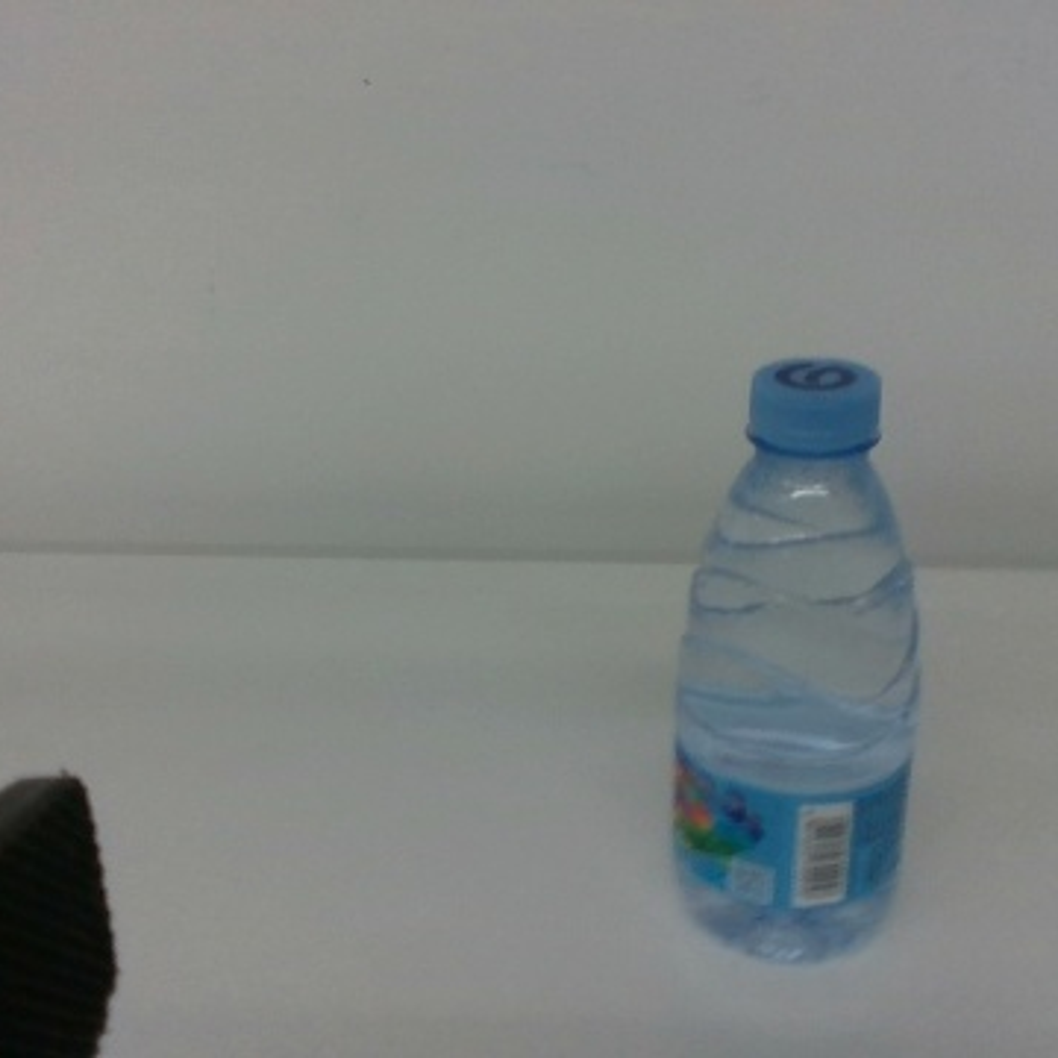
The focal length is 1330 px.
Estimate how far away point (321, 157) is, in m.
0.600
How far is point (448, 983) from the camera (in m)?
0.383
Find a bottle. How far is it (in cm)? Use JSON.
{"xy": [794, 695], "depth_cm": 33.9}
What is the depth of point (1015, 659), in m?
0.535
